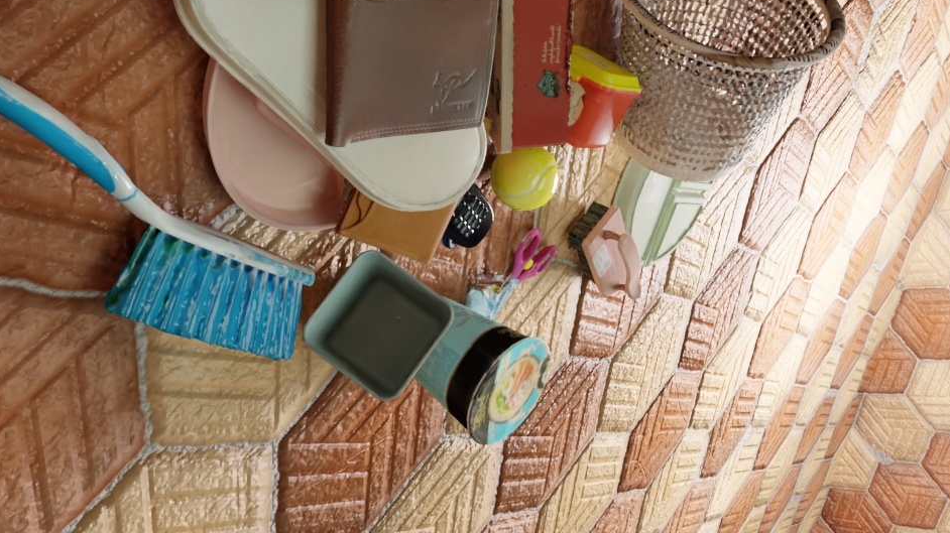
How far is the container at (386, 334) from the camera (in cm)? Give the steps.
Edge pixels: (413, 277), (343, 373)
Real size ~ 9.7 cm
Size in pixels = sqrt((413 - 343)**2 + (373 - 277)**2) = 119 px
Focal length ~ 930 px
Distance from the camera = focal length * real size / size in pixels = 930 * 9.7 / 119 = 75.8 cm
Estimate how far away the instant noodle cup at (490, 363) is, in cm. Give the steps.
Edge pixels: (428, 354), (536, 402)
Real size ~ 11.1 cm
Size in pixels = sqrt((536 - 428)**2 + (402 - 354)**2) = 118 px
Distance from the camera = focal length * real size / size in pixels = 930 * 11.1 / 118 = 87.5 cm
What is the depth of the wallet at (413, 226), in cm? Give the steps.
Edge pixels: (481, 122), (406, 256)
Real size ~ 12.1 cm
Size in pixels = sqrt((481 - 406)**2 + (256 - 122)**2) = 154 px
Distance from the camera = focal length * real size / size in pixels = 930 * 12.1 / 154 = 73.1 cm
